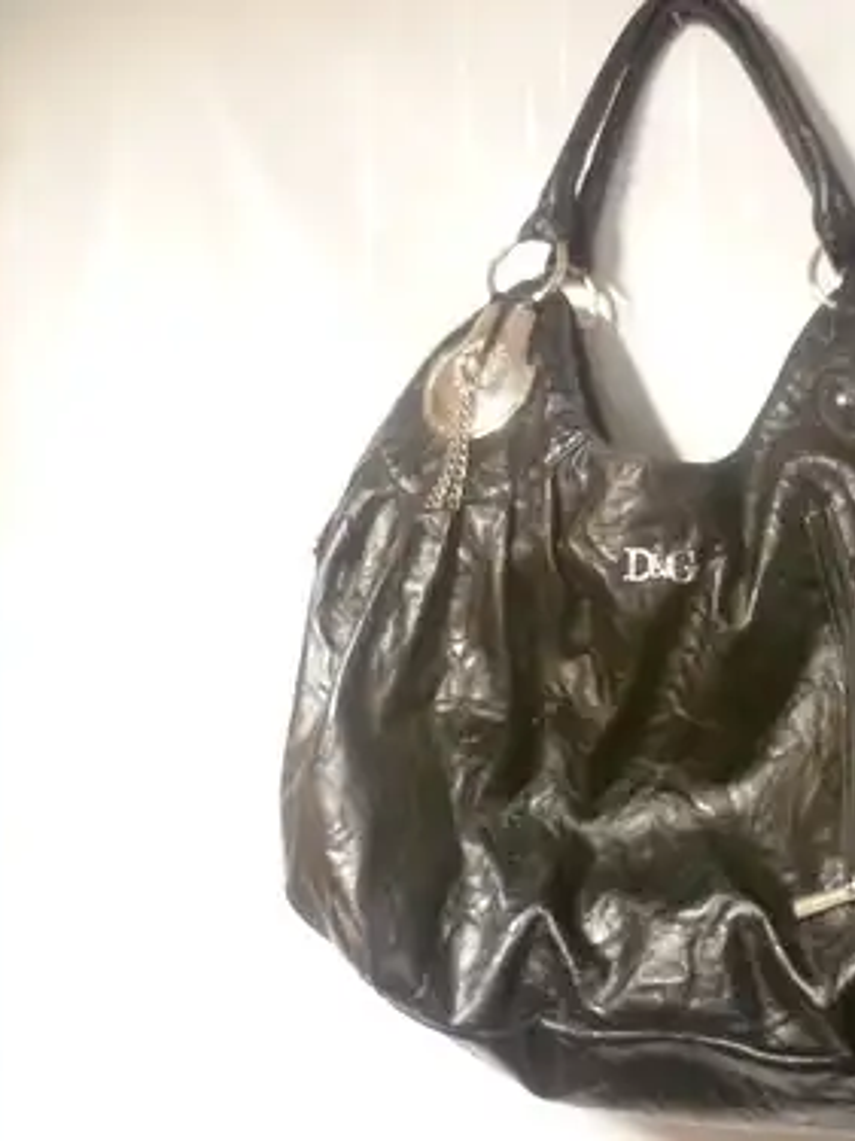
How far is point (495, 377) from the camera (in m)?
0.659
